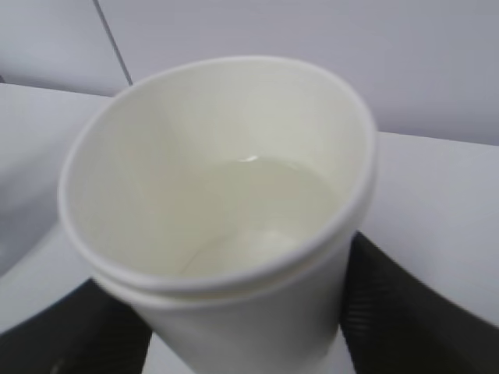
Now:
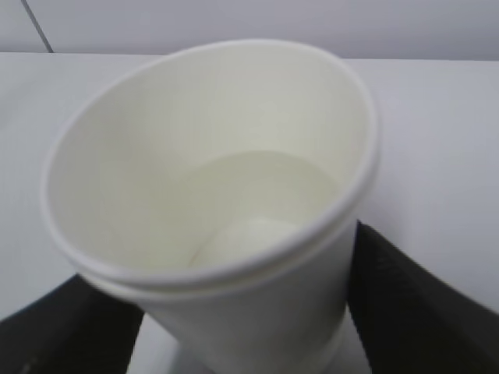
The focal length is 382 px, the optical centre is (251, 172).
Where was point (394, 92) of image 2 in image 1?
[461, 180]
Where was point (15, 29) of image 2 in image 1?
[107, 77]
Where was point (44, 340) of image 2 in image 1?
on the gripper
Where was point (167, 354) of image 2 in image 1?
out of view
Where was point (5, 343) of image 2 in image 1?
on the gripper
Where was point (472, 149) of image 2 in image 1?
out of view
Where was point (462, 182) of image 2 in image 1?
out of view
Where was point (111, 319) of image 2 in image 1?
on the gripper
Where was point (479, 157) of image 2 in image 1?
out of view
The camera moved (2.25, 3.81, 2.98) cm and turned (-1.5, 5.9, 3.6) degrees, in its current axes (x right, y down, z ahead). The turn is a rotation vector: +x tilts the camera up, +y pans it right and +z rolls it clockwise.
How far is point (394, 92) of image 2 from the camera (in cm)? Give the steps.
In image 1: (461, 180)
Lens distortion: small
With the camera's turn undone = (461, 180) rotated by (1.5, -5.9, -3.6) degrees = (412, 158)
Shift in y = 158 − 92 = 66 px
Pixels from centre = 158 − 172 = -14 px
Depth = (focal length × move down − pixels from centre × move ahead) ÷ shift = (382 × 3.81 − (-14) × 2.98) ÷ 66 = (1455.42 − (-41.72)) ÷ 66 = 1497.14 ÷ 66 = 22.7 cm
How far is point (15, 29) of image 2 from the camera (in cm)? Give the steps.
In image 1: (107, 77)
Lens distortion: small
With the camera's turn undone = (107, 77) rotated by (1.5, -5.9, -3.6) degrees = (52, 73)
Shift in y = 73 − 29 = 44 px
Pixels from centre = 73 − 172 = -99 px
Depth = (focal length × move down − pixels from centre × move ahead) ÷ shift = (382 × 3.81 − (-99) × 2.98) ÷ 44 = (1455.42 − (-295.02)) ÷ 44 = 1750.44 ÷ 44 = 39.8 cm
